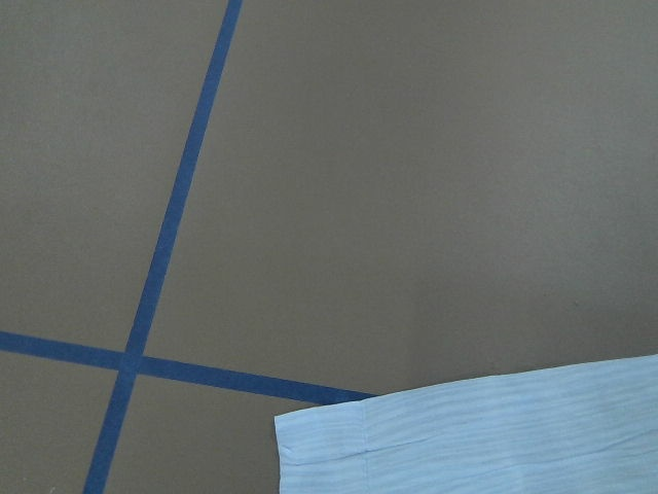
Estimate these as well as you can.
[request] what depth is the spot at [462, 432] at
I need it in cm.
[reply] 26.2
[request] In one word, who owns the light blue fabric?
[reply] Unknown
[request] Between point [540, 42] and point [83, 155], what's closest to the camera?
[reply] point [83, 155]
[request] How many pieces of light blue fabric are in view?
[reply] There is one piece of light blue fabric in view.
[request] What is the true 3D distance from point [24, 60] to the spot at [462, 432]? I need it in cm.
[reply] 36.3
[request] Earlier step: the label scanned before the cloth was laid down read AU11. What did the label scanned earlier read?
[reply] The label scanned earlier read AU11.
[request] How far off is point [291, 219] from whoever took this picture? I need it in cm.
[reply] 29.9
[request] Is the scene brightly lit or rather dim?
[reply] The scene is rather dim, with soft, muted light.
